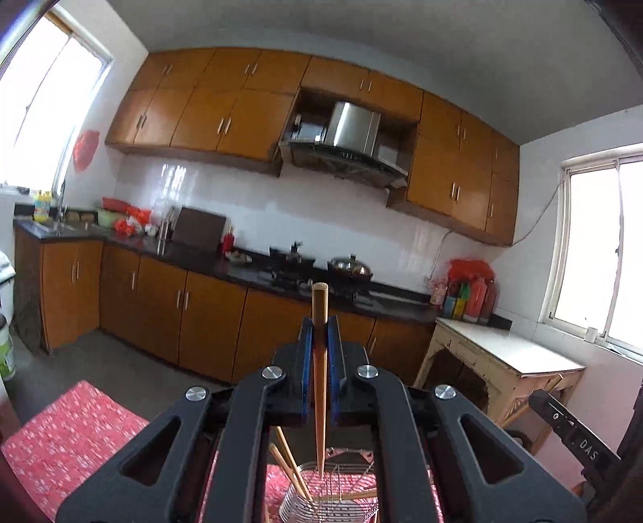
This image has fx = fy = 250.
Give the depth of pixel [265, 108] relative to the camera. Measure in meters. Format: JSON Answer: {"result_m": 1.406}
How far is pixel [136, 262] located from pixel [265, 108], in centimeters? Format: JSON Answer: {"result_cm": 130.1}
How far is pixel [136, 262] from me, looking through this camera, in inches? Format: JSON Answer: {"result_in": 48.4}
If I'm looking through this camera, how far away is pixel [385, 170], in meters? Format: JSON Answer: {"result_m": 1.442}
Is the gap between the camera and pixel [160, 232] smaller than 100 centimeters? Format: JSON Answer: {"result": false}
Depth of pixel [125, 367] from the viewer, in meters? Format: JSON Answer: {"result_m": 1.084}
